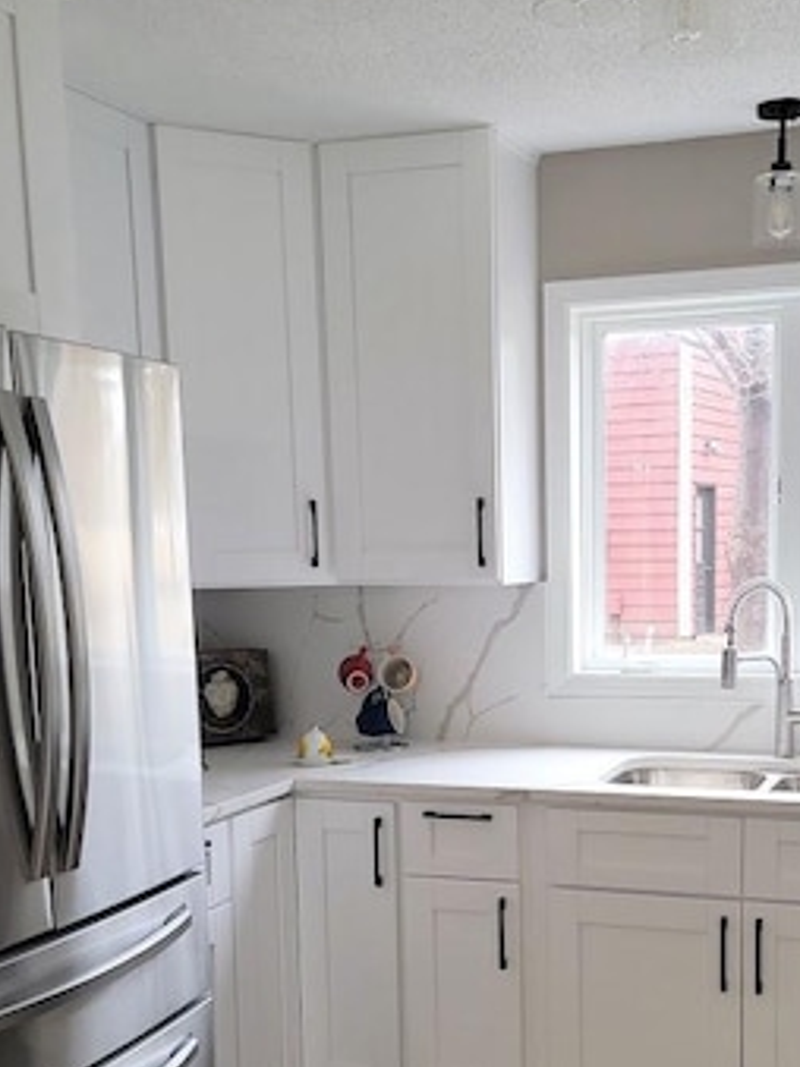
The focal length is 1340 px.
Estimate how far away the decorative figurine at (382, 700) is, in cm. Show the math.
Opposite edges: (366, 644), (366, 742)
Real span ≈ 26.5 cm
Span in the image = 742 - 644 = 98 px
Distance from the camera = focal length * real span / span in the image = 1340 * 26.5 / 98 = 362.3 cm
